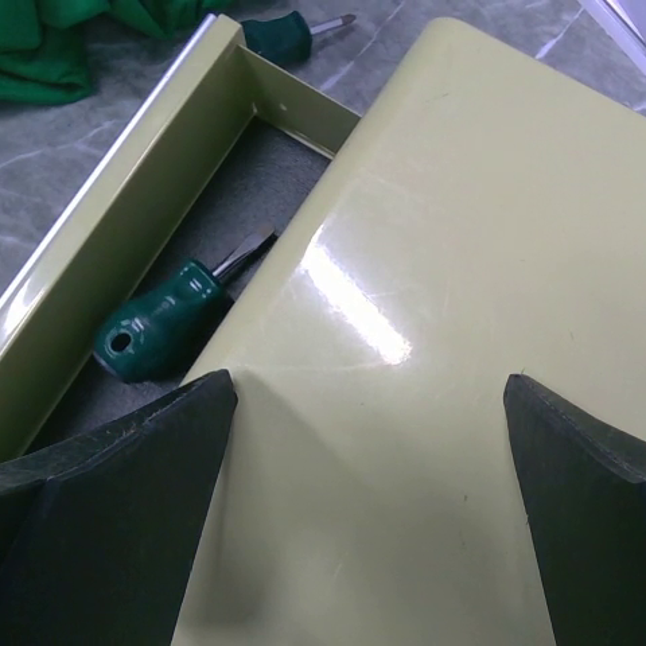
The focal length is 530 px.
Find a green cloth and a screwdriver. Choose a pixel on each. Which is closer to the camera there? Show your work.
Green cloth: pixel (14, 50), depth: about 31.4 cm
Screwdriver: pixel (141, 342), depth: about 22.1 cm
Comparison: 22.1 < 31.4
Answer: screwdriver
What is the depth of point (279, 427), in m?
0.150
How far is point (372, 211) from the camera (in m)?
0.161
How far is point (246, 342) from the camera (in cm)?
15.5
